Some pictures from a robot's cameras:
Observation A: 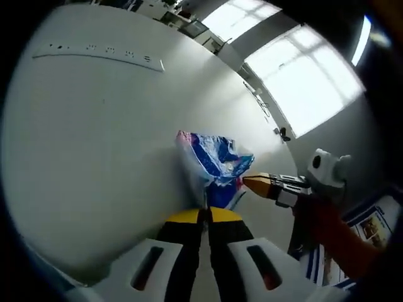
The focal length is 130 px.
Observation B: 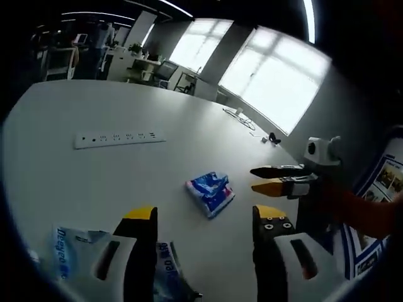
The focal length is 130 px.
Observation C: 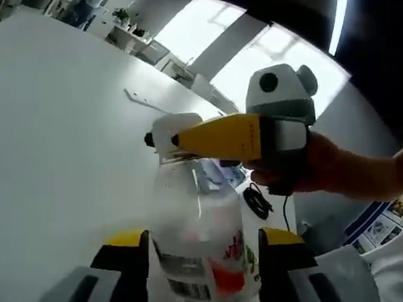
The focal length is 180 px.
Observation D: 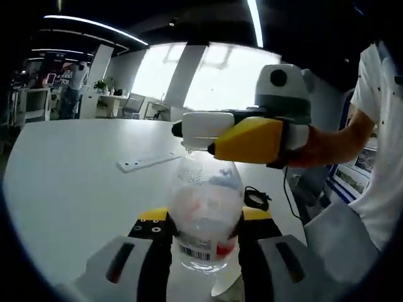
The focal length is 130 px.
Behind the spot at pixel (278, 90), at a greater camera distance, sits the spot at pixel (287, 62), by 1780 mm.
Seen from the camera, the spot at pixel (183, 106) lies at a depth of 2982 mm.
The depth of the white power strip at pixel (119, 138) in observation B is 328 mm.
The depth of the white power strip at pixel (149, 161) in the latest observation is 439 mm.
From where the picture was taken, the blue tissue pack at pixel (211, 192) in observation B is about 329 mm away.
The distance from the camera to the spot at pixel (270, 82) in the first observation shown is 1971 mm.
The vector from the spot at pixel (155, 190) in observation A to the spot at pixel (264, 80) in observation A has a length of 2593 mm.
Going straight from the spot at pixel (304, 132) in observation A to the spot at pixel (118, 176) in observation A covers 2332 mm.
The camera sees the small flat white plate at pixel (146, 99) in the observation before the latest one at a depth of 459 mm.
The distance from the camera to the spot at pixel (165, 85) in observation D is 3176 mm.
